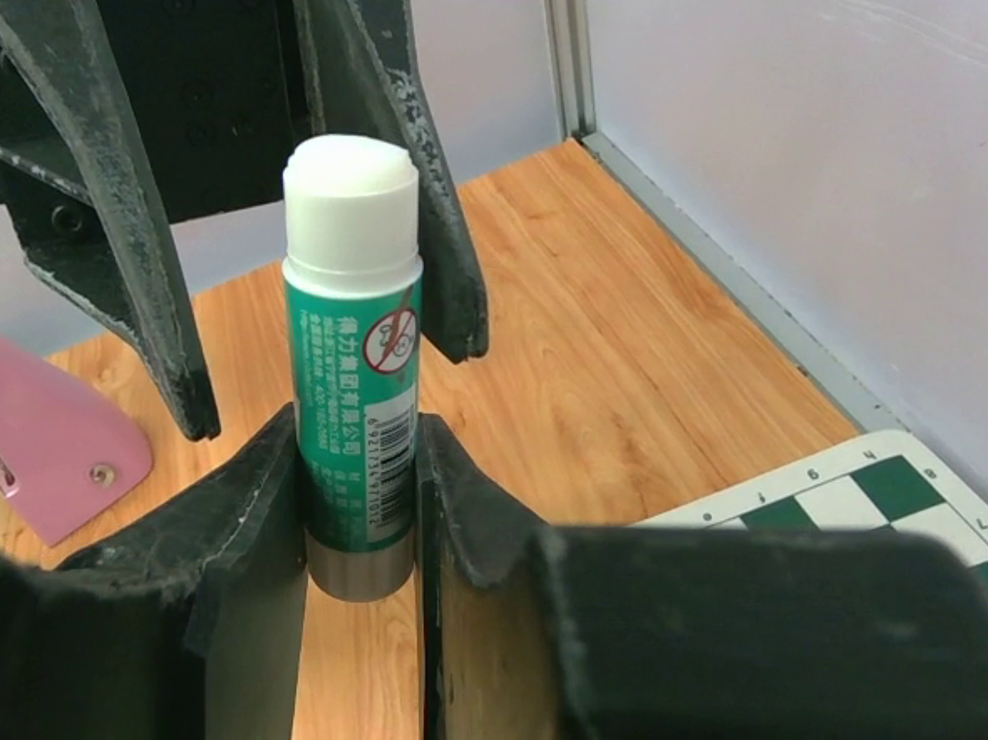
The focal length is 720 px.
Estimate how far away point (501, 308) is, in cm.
63.0
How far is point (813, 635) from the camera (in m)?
0.03
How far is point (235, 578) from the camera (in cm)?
7.4
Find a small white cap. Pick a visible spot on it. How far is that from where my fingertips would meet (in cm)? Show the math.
Where the fingertips would meet: pixel (364, 421), depth ≈ 14.9 cm
Small white cap: pixel (349, 178), depth ≈ 8.7 cm
Ahead = object depth - fingertip depth = 8.7 - 14.9 = -6.2 cm
Right of the fingertips ≈ 0.1 cm
Down from the fingertips ≈ -3.7 cm
Straight-line distance = √(ahead² + right² + down²) = √((-6.2)² + 0.1² + (-3.7)²) = 7.2 cm
